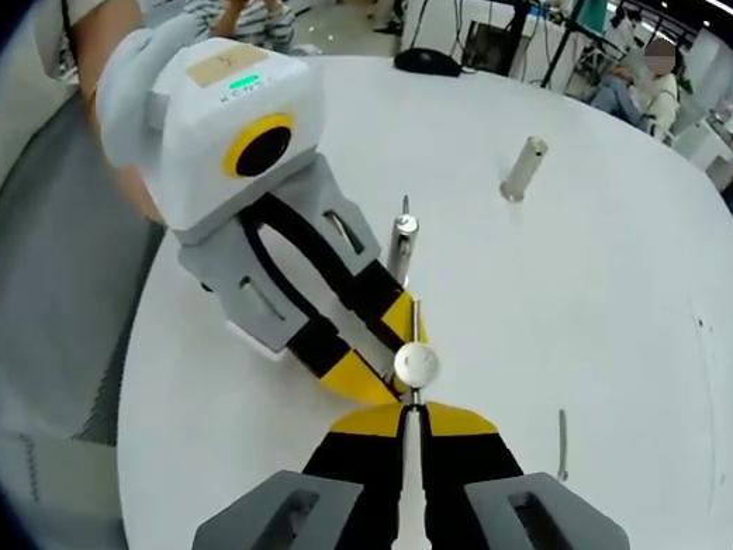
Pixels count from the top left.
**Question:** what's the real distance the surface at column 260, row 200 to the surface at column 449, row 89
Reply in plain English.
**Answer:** Straight-line distance, the surface at column 260, row 200 to the surface at column 449, row 89: 37.0 cm.

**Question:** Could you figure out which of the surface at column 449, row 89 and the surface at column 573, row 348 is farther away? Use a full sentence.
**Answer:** As for the surface at column 449, row 89 and the surface at column 573, row 348, the farther away is the surface at column 449, row 89.

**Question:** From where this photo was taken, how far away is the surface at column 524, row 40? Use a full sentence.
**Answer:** The surface at column 524, row 40 has a depth from the camera of 123.9 cm.

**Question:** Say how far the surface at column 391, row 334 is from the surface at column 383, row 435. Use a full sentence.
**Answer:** Measured in 3D, the distance from the surface at column 391, row 334 to the surface at column 383, row 435 is 6.5 cm.

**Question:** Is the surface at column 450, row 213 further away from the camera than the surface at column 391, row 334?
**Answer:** Yes

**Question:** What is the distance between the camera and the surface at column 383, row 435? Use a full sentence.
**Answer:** The distance from the camera to the surface at column 383, row 435 comes out to 8.1 cm.

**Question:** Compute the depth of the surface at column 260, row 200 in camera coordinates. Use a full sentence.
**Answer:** Looking through the camera, the surface at column 260, row 200 is about 12.9 cm away.

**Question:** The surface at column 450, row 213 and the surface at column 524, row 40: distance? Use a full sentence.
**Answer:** The distance separating the surface at column 450, row 213 and the surface at column 524, row 40 is roughly 195.5 cm.

